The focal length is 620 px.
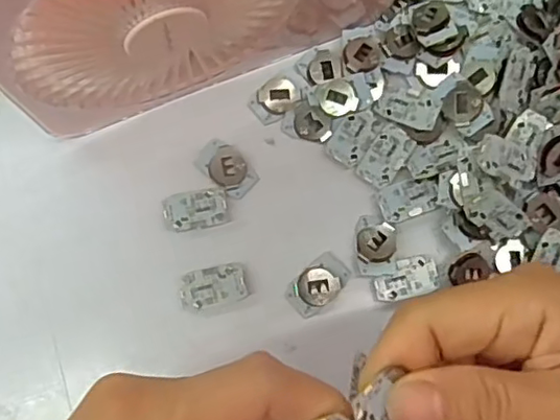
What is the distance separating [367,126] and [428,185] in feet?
0.13

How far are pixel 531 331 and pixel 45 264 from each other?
0.697 ft

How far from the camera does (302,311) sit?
295 millimetres

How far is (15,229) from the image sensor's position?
11.59 inches

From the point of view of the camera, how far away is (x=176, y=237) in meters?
0.29

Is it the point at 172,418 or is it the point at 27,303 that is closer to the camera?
the point at 172,418

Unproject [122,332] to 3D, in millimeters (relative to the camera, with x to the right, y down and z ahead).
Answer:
(-74, 58, 290)

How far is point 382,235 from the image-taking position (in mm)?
295

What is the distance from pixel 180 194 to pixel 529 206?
0.16m

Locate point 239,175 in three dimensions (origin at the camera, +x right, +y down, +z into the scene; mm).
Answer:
(-20, -17, 302)

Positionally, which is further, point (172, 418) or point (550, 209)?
point (550, 209)

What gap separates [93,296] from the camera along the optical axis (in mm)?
292

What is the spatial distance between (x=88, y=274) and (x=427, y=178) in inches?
6.58

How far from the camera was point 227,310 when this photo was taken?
0.954ft

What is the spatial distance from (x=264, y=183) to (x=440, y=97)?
95 millimetres

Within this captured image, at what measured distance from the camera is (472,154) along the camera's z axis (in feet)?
0.94

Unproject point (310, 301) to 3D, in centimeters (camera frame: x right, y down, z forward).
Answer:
(1.4, 4.3, 29.2)

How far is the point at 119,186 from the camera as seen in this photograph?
0.987 ft

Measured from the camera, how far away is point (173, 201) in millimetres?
298

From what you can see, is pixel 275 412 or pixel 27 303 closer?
pixel 275 412

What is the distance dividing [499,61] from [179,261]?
6.99 inches
